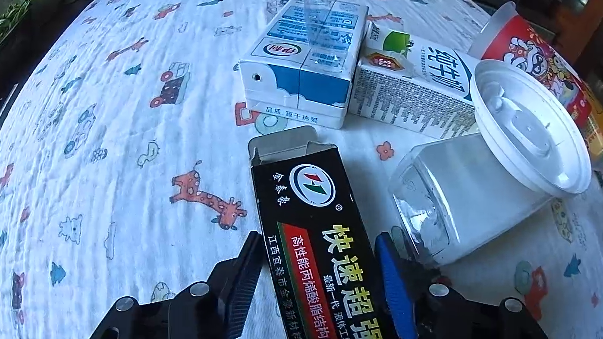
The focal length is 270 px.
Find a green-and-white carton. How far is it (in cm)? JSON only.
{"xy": [417, 86], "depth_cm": 14.3}
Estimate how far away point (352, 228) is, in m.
0.112
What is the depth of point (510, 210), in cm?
10.6
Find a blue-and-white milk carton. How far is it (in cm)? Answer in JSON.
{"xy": [305, 65], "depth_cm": 13.6}
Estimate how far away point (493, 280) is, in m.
0.123
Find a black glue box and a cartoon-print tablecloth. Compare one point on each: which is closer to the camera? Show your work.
Black glue box: pixel (318, 237), depth ≈ 10.9 cm
Cartoon-print tablecloth: pixel (115, 134), depth ≈ 15.3 cm
Compare the depths: 10.9 < 15.3
Closer to the camera: black glue box
